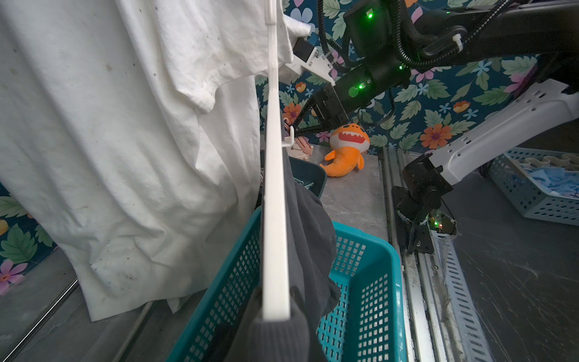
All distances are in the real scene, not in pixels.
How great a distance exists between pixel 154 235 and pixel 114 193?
92 mm

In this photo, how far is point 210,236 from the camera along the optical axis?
39.7 cm

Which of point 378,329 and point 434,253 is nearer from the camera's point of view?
point 378,329

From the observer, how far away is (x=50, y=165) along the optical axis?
270 mm

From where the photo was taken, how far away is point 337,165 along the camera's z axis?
24.62 inches

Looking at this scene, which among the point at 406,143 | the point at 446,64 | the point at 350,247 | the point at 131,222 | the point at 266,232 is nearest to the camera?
the point at 266,232

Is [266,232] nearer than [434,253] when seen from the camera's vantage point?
Yes

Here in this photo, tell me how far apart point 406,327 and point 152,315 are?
453 mm

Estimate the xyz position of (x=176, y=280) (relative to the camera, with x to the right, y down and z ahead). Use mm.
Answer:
(-183, 163, 360)

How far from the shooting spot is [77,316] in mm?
354

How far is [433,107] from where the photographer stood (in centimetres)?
64.6

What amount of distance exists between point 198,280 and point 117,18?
1.219 feet

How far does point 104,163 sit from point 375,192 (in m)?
0.622

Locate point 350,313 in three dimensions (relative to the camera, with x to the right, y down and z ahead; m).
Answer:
(0.128, 0.223, 0.366)

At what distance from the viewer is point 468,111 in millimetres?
626

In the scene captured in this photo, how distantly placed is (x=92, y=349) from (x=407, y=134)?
952mm

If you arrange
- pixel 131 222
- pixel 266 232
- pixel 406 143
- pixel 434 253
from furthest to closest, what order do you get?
1. pixel 406 143
2. pixel 434 253
3. pixel 131 222
4. pixel 266 232

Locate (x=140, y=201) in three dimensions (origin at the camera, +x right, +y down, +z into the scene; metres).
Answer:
(-0.222, 0.028, 0.322)

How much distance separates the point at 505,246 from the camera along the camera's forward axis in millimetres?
475

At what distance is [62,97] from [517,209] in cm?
96.4

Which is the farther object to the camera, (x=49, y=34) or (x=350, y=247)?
(x=350, y=247)

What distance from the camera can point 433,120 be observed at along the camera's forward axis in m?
0.670

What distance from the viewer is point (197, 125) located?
284 millimetres
